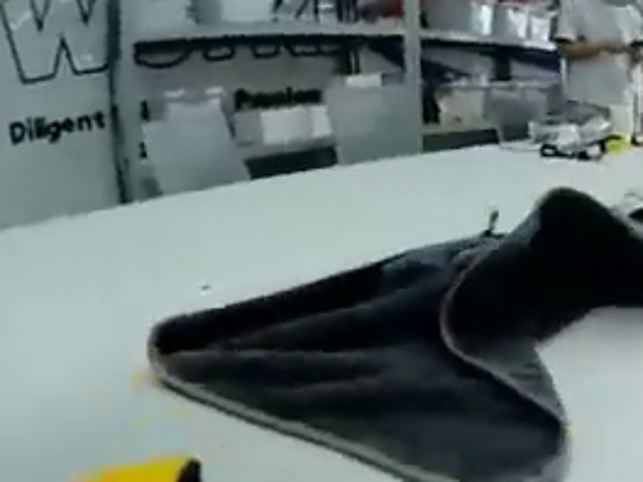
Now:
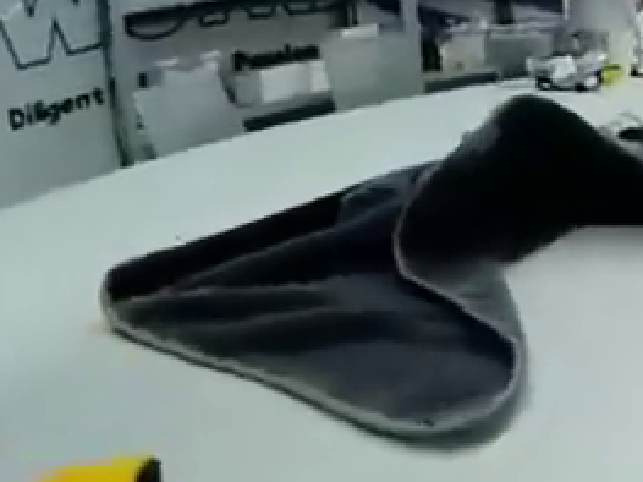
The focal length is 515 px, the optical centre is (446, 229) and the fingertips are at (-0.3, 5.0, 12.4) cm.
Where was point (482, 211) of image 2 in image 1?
[522, 295]
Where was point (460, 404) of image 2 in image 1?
[514, 473]
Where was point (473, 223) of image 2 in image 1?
[513, 306]
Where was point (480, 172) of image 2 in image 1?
[522, 261]
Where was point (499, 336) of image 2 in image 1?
[545, 412]
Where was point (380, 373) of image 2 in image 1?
[439, 442]
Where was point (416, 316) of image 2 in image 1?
[468, 392]
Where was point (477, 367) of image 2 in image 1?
[527, 439]
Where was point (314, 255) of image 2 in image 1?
[363, 326]
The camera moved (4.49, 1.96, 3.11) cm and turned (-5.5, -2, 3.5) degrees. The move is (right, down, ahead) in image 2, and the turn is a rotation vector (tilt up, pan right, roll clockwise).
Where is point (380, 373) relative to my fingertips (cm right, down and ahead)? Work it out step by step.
Same point in image 1: (439, 442)
Lens distortion: large, but it has little effect on this depth
Without the rotation = (439, 442) rotated by (5.5, 2, -3.5) degrees = (468, 386)
Disparity in x = 468 − 380 = 88 px
Pixels from centre = 468 − 446 = 22 px
Depth = (focal length × move right − pixels from centre × move ahead) ÷ disparity = (515 × 4.49 − 22 × 3.11) ÷ 88 = (2312.35 − 68.42) ÷ 88 = 2243.93 ÷ 88 = 25.5 cm
Right of the camera ≈ -3.4 cm
Down from the camera ≈ 7.3 cm
From the fingertips = (right, down, depth) − fingertips = (-3.4, 7.3, 25.5) − (-0.3, 5.0, 12.4) = (-3.1, 2.3, 13.1) cm
Is that point where the fingertips would close? no
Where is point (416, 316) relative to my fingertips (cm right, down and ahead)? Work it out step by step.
Same point in image 1: (468, 392)
Lens distortion: small
Without the rotation = (468, 392) rotated by (5.5, 2, -3.5) degrees = (493, 337)
Disparity in x = 493 − 416 = 77 px
Pixels from centre = 493 − 446 = 47 px
Depth = (focal length × move right − pixels from centre × move ahead) ÷ disparity = (515 × 4.49 − 47 × 3.11) ÷ 77 = (2312.35 − 146.17) ÷ 77 = 2166.18 ÷ 77 = 28.1 cm
Right of the camera = (x − centre x) × depth ÷ focal length = (416 − 446) × 28.1 ÷ 515 = -1.6 cm
Down from the camera = (y − centre y) × depth ÷ focal length = (316 − 229) × 28.1 ÷ 515 = 4.7 cm
From the fingertips = (right, down, depth) − fingertips = (-1.6, 4.7, 28.1) − (-0.3, 5.0, 12.4) = (-1.3, -0.3, 15.7) cm
Is that point where the fingertips would close? no
